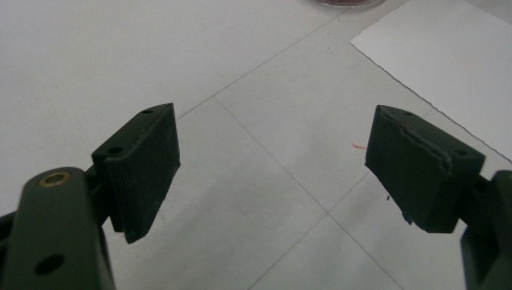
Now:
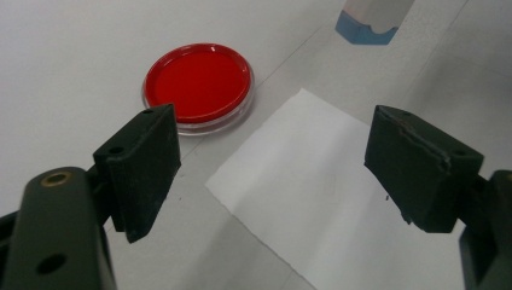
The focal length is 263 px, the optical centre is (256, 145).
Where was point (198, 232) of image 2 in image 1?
[347, 72]
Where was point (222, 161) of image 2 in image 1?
[363, 28]
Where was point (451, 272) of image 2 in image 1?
out of view
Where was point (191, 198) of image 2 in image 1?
[338, 49]
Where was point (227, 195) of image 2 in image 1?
[370, 51]
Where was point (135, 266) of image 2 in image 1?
[295, 86]
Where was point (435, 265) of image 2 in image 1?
out of view
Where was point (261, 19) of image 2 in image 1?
out of view
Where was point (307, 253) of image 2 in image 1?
[445, 99]
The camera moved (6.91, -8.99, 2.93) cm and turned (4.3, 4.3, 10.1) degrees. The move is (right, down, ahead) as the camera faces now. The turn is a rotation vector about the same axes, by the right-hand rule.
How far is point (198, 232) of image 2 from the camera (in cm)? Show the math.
Same point in image 1: (347, 72)
Lens distortion: small
Without the rotation = (347, 72) rotated by (-4.3, -4.3, -10.1) degrees = (312, 82)
Shift in y = 82 - 232 = -150 px
Pixels from centre = 82 - 145 = -63 px
Depth = (focal length · move down - pixels from centre · move ahead) / shift = (263 · (-8.99) - (-63) · 2.93) / (-150) = (-2364.37 - (-184.59)) / (-150) = -2179.78 / (-150) = 14.5 cm
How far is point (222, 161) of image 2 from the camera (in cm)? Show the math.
Same point in image 1: (363, 28)
Lens distortion: small
Without the rotation = (363, 28) rotated by (-4.3, -4.3, -10.1) degrees = (319, 39)
Shift in y = 39 - 161 = -122 px
Pixels from centre = 39 - 145 = -106 px
Depth = (focal length · move down - pixels from centre · move ahead) / shift = (263 · (-8.99) - (-106) · 2.93) / (-122) = (-2364.37 - (-310.58)) / (-122) = -2053.79 / (-122) = 16.8 cm
